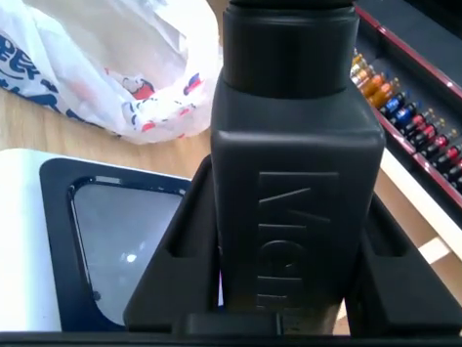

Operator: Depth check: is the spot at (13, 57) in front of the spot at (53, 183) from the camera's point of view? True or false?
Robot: false
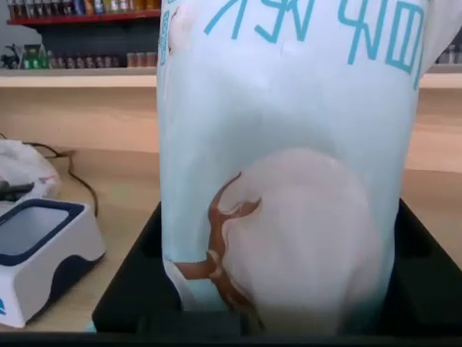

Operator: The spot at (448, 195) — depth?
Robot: ~47 cm
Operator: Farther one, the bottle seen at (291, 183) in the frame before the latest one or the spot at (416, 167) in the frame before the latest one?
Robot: the spot at (416, 167) in the frame before the latest one
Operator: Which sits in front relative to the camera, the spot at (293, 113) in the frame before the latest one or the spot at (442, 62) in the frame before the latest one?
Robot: the spot at (293, 113) in the frame before the latest one
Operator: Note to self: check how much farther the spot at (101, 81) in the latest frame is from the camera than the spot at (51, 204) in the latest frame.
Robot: ~19 cm
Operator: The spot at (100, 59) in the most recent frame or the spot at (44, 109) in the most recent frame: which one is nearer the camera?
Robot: the spot at (44, 109) in the most recent frame
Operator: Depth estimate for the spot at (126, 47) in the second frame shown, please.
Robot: ~242 cm
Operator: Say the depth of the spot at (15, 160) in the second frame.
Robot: ~53 cm
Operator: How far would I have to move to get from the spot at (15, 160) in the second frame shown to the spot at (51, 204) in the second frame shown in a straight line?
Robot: ~22 cm
